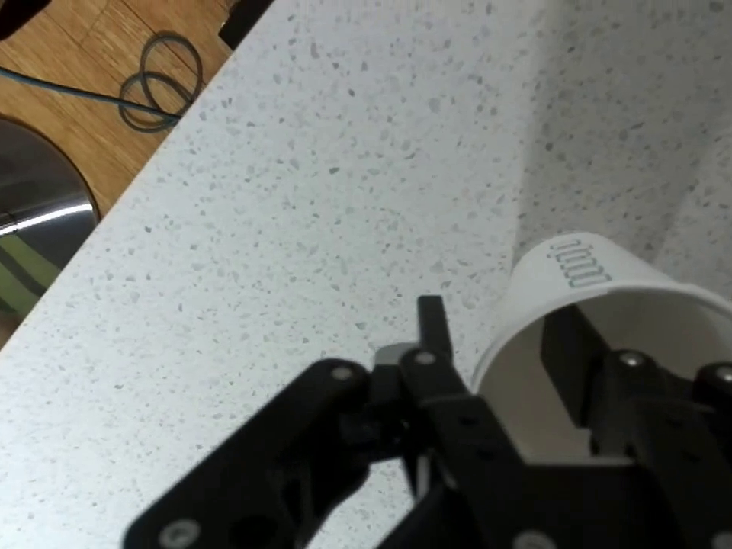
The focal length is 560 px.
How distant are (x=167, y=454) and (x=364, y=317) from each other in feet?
0.45

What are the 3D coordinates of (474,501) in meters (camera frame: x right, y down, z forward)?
(0.015, 0.031, 0.075)

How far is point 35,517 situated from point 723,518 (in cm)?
37.1

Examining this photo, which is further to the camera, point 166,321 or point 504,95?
point 166,321

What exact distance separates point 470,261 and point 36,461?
0.26 metres

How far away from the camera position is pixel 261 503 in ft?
0.28

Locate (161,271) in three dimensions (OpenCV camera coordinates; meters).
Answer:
(-0.093, -0.002, 0.260)

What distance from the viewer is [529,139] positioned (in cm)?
20.9

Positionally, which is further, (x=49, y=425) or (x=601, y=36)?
(x=49, y=425)

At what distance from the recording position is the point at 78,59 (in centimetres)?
113.9

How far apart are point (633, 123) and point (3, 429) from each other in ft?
1.13

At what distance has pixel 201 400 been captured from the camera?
0.28m

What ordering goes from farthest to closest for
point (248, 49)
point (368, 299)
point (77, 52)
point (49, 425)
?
1. point (77, 52)
2. point (49, 425)
3. point (368, 299)
4. point (248, 49)

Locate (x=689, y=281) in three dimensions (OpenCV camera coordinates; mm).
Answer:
(128, 3, 216)

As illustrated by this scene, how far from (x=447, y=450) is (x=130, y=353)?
0.23 metres

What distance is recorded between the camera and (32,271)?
4.434ft

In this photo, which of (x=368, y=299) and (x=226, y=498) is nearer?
(x=226, y=498)

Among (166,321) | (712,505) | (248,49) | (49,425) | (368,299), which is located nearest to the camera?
(712,505)

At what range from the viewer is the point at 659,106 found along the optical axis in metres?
0.20

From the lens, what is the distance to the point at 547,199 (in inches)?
8.49

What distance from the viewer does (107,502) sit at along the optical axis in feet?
1.05

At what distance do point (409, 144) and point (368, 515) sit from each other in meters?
0.19

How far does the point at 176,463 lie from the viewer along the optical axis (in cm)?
30.0
